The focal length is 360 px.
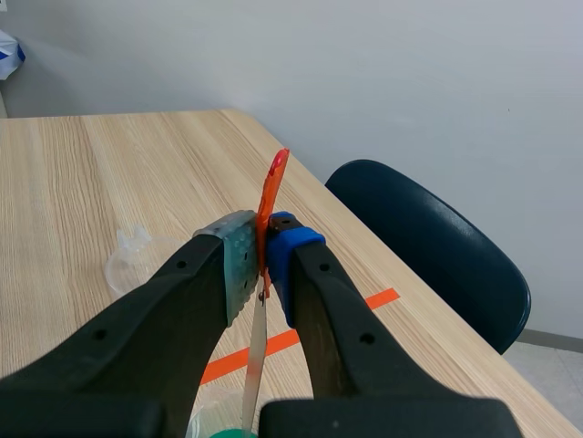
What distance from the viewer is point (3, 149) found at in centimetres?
62.7

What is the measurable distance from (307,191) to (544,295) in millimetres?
1056

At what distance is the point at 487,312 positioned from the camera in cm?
52.5

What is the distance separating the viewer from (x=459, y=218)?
602mm

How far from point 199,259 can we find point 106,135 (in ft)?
2.48

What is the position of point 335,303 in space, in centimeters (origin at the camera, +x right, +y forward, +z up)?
(0.8, 7.5, -1.8)

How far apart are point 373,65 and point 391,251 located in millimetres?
487

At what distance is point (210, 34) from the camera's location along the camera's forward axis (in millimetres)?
837

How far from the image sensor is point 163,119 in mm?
824

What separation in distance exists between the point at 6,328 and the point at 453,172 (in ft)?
3.30

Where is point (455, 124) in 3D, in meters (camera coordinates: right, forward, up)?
(0.411, 0.919, 0.240)

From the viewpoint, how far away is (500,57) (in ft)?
2.67

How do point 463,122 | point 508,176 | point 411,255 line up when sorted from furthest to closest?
point 508,176, point 463,122, point 411,255

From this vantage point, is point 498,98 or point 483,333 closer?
point 483,333

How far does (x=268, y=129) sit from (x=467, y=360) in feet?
2.38

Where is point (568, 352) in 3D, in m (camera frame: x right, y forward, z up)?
(1.042, 1.349, -0.519)

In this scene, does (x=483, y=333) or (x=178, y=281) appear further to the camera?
(x=483, y=333)

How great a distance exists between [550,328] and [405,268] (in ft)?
3.74

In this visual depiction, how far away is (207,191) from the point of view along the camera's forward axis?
64.8cm

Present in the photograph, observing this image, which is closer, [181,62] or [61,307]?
[61,307]

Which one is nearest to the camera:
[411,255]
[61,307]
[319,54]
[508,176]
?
[61,307]

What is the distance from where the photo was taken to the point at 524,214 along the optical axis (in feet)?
3.48

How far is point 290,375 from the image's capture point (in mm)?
406
